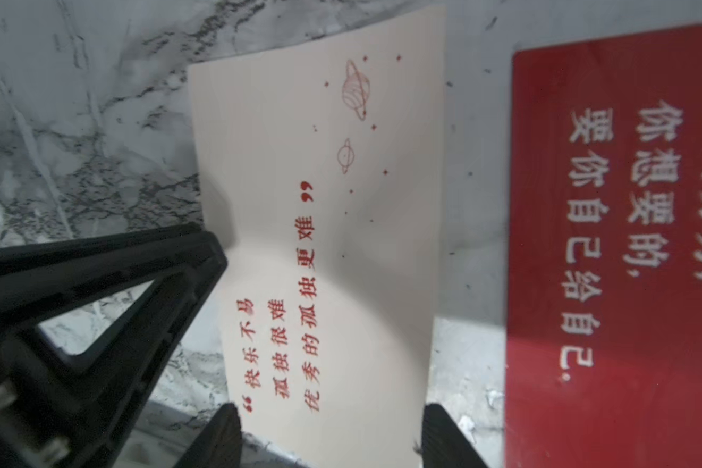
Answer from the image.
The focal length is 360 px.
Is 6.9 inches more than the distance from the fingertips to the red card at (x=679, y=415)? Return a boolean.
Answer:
true
